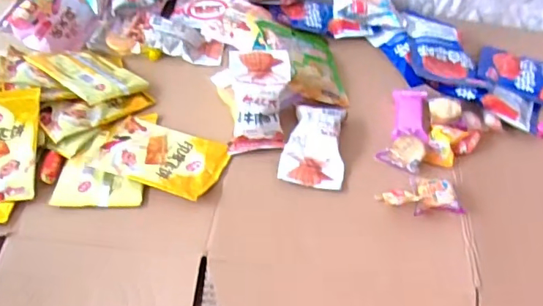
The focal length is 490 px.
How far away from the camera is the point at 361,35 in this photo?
0.784 meters

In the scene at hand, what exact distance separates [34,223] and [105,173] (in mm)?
94

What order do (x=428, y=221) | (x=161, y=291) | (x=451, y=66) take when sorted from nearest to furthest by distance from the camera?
(x=161, y=291) → (x=428, y=221) → (x=451, y=66)

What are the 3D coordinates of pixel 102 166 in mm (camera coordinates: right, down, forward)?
(-203, 16, 586)

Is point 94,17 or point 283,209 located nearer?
point 283,209

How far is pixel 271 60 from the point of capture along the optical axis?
636 millimetres

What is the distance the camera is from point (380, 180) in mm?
590

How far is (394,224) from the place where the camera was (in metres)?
0.556

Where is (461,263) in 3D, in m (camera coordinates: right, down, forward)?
(0.202, 0.117, 0.521)

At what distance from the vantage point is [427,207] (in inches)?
21.65

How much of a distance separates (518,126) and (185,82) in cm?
47.0

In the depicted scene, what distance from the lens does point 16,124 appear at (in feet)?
2.002

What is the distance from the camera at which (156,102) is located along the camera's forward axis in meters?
0.693

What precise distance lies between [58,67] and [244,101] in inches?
10.61

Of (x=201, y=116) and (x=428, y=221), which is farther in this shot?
(x=201, y=116)

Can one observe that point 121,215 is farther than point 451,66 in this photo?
No

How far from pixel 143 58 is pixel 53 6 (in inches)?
5.76

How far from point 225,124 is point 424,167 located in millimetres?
268

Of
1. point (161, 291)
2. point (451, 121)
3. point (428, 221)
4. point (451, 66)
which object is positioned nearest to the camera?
point (161, 291)

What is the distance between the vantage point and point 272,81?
62.3 centimetres

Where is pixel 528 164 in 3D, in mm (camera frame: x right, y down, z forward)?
(331, 15, 630)

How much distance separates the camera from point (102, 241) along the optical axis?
536 millimetres

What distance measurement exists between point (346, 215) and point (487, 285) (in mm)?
162
